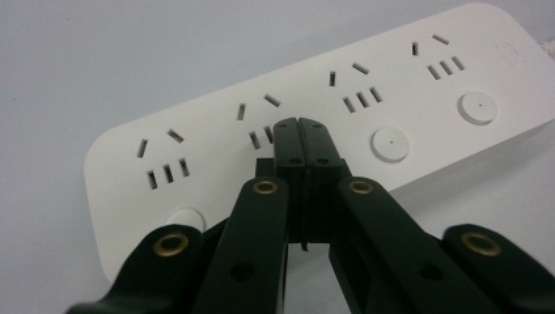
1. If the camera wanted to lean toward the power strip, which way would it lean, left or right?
Right
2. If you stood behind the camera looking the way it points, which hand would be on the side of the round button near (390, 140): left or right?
Right
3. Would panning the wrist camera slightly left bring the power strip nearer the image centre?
No
